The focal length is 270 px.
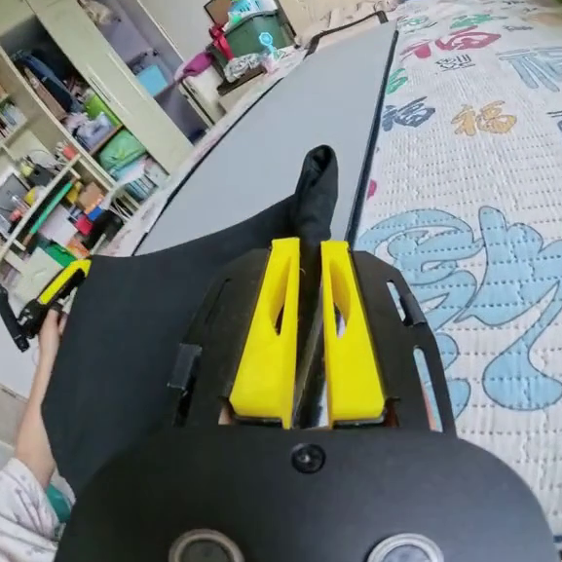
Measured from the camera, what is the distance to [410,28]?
2.370 ft

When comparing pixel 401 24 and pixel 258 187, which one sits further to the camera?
pixel 401 24

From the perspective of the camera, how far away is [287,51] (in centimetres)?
186.9

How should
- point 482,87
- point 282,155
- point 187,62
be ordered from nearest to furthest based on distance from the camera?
point 482,87, point 282,155, point 187,62

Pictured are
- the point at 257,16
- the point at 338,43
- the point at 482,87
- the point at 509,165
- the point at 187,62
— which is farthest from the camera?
the point at 187,62

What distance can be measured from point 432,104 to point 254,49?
8.514ft

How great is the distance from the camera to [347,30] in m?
1.367

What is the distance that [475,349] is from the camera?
0.576 ft

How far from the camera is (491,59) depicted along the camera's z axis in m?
0.320

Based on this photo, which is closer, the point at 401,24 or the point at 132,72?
the point at 401,24

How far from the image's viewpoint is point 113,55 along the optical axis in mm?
2374

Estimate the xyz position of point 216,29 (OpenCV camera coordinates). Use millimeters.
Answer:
(-731, -2486, 1998)

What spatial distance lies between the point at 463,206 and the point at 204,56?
133.12 inches

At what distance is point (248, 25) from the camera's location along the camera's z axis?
6.138ft

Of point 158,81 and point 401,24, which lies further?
point 158,81

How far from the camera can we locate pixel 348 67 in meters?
0.708

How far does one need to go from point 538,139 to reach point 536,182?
0.081 m

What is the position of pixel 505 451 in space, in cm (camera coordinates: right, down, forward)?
(14.7, 12.3, 12.7)

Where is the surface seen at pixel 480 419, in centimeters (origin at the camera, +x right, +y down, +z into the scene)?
(13.8, 10.3, 15.0)

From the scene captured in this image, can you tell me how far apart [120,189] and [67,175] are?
1.003 meters

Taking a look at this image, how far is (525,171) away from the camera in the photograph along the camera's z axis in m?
0.204

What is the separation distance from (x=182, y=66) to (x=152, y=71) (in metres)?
0.924

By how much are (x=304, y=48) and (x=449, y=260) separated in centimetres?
234.2
